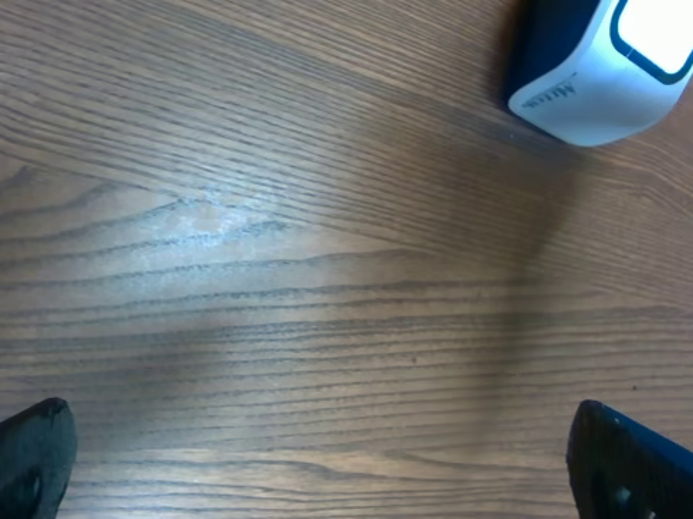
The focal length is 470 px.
* **less depth (pixel (204, 74) vs the white scanner at (602, 80)):** pixel (204, 74)
* **less depth (the wooden table at (212, 229) vs pixel (676, 323)):** the wooden table at (212, 229)
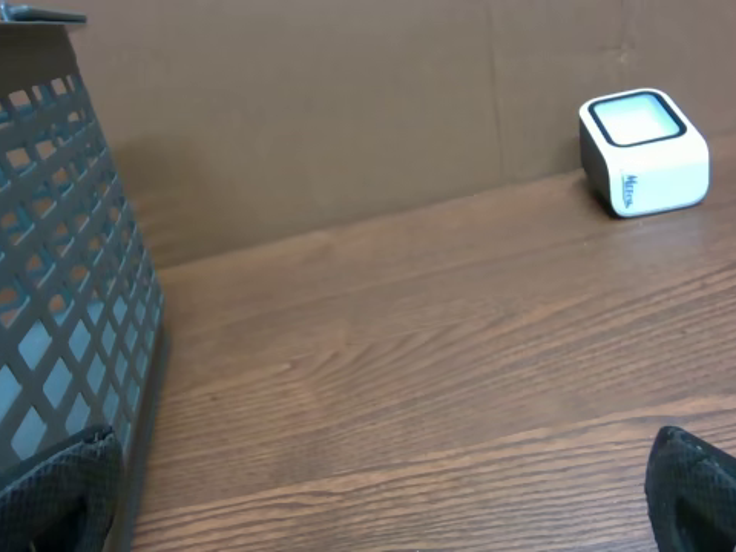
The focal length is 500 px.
* **less depth (pixel (49, 525) vs the scanner at (643, 154)):** pixel (49, 525)
* **less depth (pixel (407, 95) vs pixel (167, 526)):** pixel (167, 526)
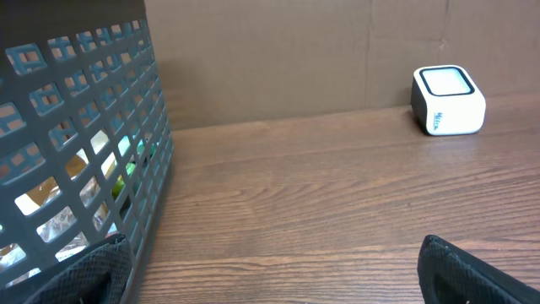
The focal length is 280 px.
* **less depth (pixel (29, 100) vs the basket wall at (85, 143)):** pixel (29, 100)
* **less depth (the scanner at (447, 100) vs pixel (94, 154)):** pixel (94, 154)
